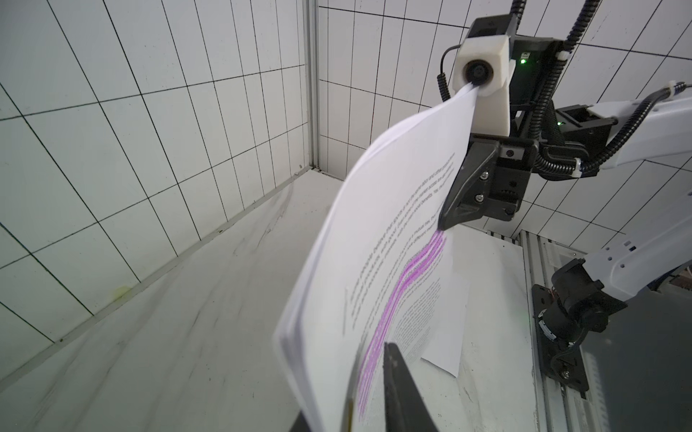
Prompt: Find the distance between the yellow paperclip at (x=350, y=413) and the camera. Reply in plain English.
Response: 3.3 inches.

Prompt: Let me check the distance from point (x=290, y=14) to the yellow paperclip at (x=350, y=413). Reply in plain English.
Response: I get 30.0 inches.

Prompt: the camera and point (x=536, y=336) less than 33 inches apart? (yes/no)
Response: Yes

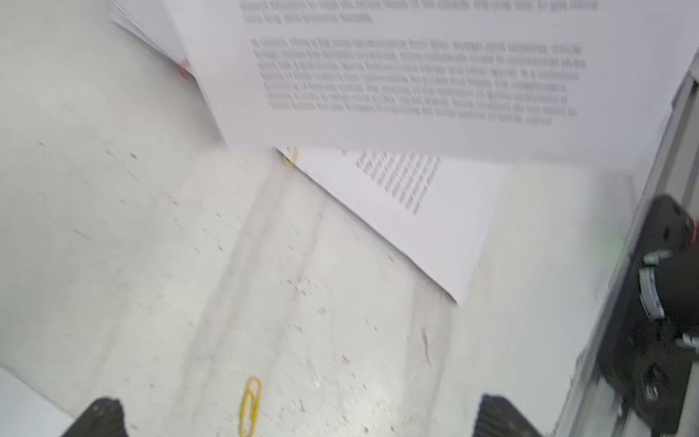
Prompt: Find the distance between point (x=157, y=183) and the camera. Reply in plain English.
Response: 10.6 inches.

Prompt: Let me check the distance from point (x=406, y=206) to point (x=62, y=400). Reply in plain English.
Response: I get 9.1 inches.

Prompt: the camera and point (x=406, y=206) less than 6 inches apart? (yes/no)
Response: No

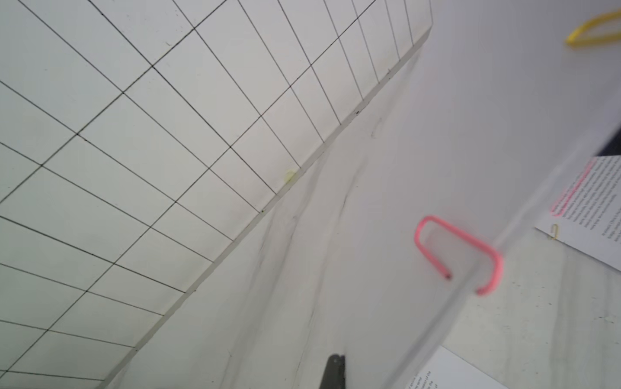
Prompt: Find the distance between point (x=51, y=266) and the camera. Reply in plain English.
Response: 19.0 inches.

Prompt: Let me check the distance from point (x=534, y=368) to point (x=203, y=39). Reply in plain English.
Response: I get 23.1 inches.

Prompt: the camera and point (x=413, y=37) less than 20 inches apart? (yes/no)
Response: No

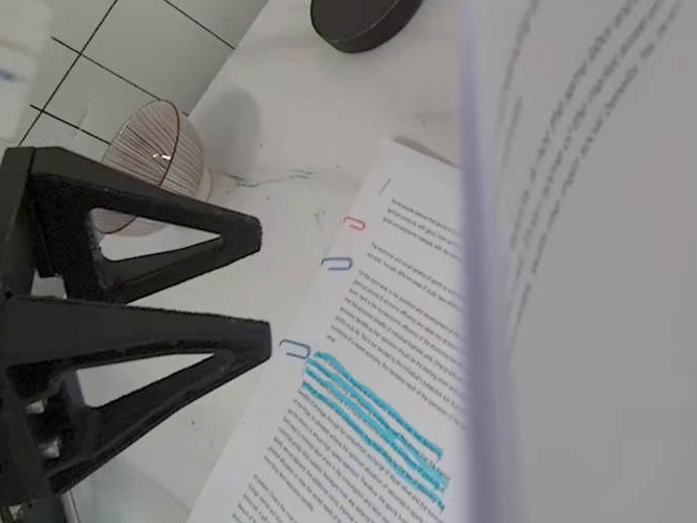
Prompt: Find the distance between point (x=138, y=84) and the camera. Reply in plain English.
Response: 28.6 inches.

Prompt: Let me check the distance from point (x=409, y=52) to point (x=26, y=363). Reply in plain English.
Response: I get 14.9 inches.

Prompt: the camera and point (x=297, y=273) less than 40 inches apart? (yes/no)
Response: Yes

